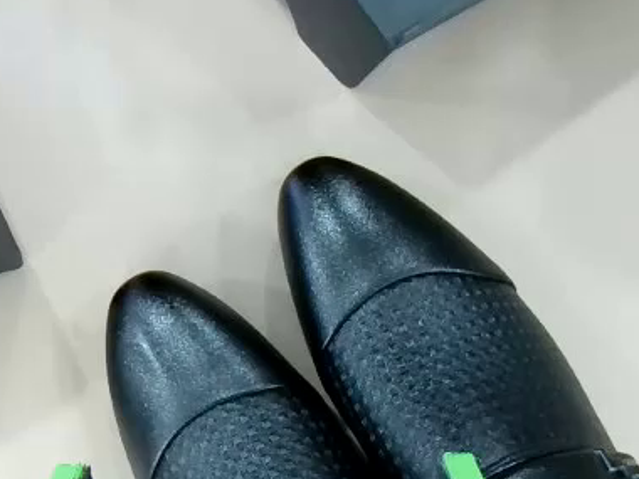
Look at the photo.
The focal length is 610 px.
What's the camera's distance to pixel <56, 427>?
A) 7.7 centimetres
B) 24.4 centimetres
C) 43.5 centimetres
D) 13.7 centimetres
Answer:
B
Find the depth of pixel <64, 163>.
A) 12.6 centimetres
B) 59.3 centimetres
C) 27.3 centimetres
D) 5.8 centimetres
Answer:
C
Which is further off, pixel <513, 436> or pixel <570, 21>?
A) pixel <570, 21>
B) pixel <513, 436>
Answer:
A
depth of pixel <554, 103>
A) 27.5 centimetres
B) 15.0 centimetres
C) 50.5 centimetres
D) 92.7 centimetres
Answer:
A
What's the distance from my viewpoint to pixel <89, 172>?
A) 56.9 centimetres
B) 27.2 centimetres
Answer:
B
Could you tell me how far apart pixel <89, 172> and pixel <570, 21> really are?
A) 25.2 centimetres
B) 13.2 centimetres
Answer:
A
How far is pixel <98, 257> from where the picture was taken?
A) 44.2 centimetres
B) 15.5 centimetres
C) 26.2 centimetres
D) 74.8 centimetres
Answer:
C
